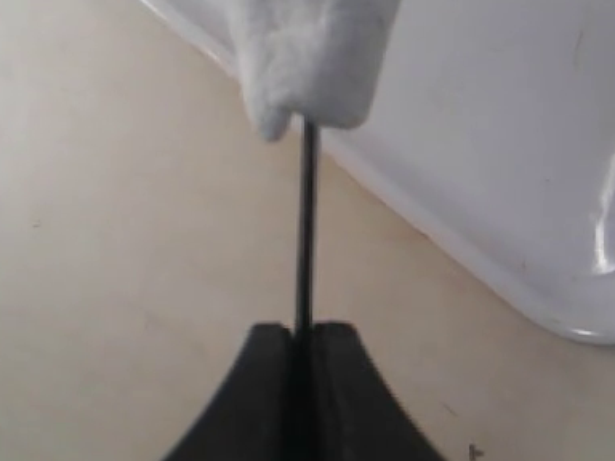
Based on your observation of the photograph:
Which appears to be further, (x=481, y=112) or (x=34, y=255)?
(x=34, y=255)

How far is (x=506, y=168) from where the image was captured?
0.813 feet

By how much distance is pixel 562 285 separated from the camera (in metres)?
0.240

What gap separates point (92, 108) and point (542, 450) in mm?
186

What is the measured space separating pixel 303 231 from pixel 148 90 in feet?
0.252

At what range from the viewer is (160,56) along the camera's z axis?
10.91 inches

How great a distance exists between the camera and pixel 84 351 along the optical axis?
0.887 feet

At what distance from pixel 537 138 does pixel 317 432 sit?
17.5cm

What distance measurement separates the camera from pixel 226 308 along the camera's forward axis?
26.2cm

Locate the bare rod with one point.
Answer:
(306,221)

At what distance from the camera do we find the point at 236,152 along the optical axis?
26.7 cm

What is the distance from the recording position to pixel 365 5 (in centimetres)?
10.1

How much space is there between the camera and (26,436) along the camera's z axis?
0.271 m

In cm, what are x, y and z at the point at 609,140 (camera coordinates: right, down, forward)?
(9.3, -2.8, 24.3)

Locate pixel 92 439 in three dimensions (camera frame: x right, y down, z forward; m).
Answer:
(-0.071, 0.068, 0.266)

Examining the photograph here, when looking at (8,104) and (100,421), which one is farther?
(8,104)

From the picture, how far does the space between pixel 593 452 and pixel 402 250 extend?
0.079m

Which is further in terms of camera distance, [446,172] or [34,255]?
[34,255]
